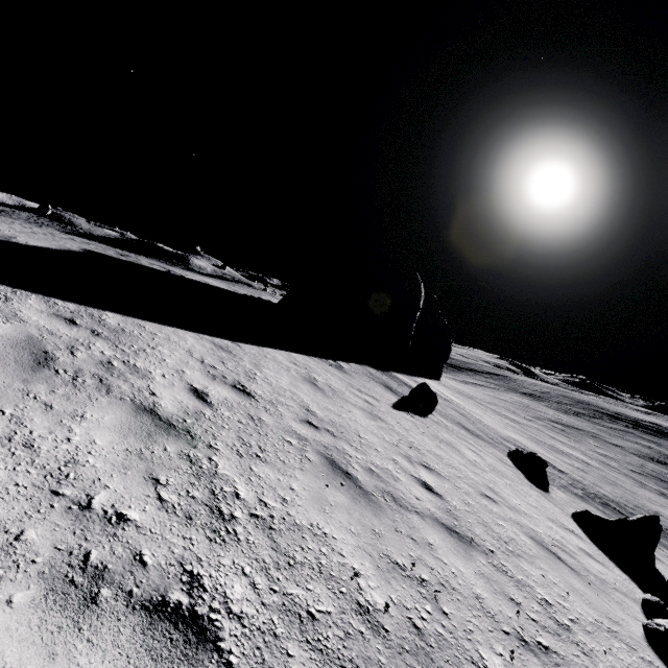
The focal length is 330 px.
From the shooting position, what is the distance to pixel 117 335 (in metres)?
5.50

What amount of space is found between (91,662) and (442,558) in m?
3.60

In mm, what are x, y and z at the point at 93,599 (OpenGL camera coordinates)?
(-1340, -1480, -1860)

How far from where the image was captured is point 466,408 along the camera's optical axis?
22.4m

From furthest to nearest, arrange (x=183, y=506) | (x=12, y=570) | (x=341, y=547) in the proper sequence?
(x=341, y=547)
(x=183, y=506)
(x=12, y=570)

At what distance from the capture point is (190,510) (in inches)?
110

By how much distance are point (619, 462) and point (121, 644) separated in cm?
3726

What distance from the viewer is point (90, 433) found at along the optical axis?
10.1ft

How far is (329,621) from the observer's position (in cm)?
246

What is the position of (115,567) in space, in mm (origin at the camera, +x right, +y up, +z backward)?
(-1362, -1453, -2080)

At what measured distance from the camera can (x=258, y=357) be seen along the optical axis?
870 cm

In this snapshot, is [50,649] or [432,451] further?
[432,451]

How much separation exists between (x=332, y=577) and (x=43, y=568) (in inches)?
81.1

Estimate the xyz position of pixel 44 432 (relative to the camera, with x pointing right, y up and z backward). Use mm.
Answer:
(-2436, -829, -2809)

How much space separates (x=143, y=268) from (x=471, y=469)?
14503 millimetres

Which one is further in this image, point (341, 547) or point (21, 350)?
point (21, 350)

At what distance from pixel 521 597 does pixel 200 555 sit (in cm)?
392

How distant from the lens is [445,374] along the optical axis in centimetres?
6756

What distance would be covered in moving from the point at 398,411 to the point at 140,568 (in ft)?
30.0

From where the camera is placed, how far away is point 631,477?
24219 millimetres

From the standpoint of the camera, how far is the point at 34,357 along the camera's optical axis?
12.3 feet

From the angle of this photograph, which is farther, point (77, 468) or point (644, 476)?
point (644, 476)

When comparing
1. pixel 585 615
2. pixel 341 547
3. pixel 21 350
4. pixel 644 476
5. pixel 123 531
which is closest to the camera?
pixel 123 531
